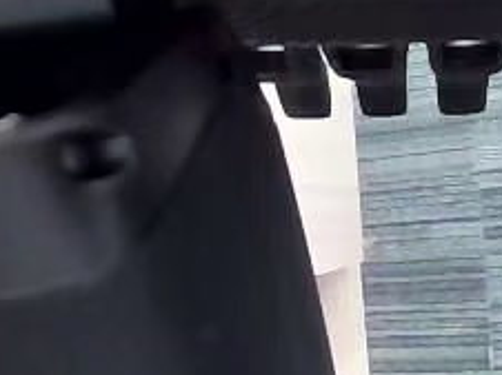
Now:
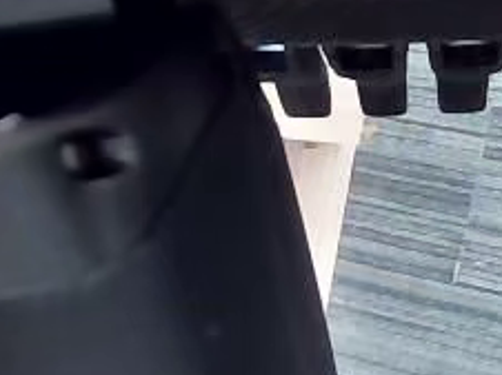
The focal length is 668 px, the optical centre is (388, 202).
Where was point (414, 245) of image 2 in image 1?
[442, 340]
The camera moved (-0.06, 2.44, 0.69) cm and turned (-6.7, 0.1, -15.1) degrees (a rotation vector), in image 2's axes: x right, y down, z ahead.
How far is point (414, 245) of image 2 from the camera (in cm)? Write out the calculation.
In image 1: (442, 340)
Lens distortion: small
Without the rotation = (442, 340) rotated by (6.7, -0.1, 15.1) degrees = (413, 270)
Shift in y = 270 - 245 = 25 px
Pixels from centre = 270 - 202 = 68 px
Depth = (focal length × move down - pixels from centre × move ahead) / shift = (668 × 2.44 - 68 × 0.69) / 25 = (1629.92 - 46.92) / 25 = 1583 / 25 = 63.3 cm
